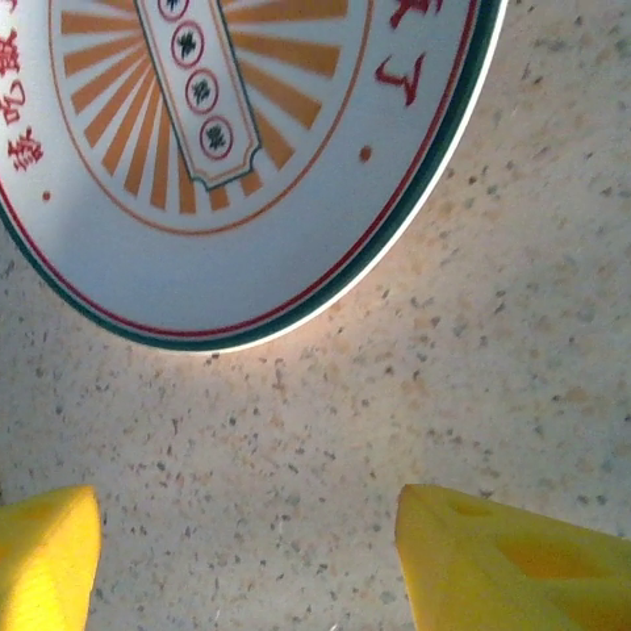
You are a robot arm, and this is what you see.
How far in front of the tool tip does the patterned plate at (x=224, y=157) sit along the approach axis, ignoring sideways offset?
7.6 cm.
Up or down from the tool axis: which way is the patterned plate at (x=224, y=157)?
Up.
